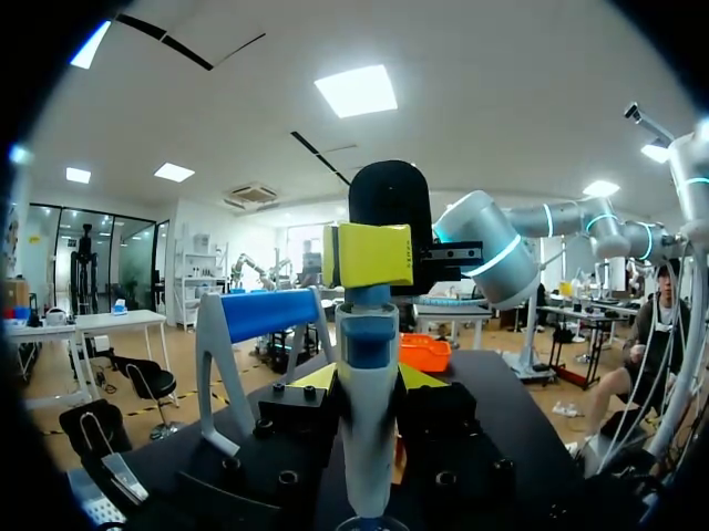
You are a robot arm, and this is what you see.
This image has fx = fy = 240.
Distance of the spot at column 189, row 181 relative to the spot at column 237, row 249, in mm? Around 2318 millimetres, point to point.
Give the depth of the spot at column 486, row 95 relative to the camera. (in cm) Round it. Approximately 140 centimetres.
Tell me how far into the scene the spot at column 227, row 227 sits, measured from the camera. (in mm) The spot at column 227, row 227 sits about 4724 millimetres away.
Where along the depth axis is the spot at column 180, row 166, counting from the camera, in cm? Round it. About 234 centimetres.
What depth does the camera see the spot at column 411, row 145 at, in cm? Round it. Estimated at 250 centimetres.
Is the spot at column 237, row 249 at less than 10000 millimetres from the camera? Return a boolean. true
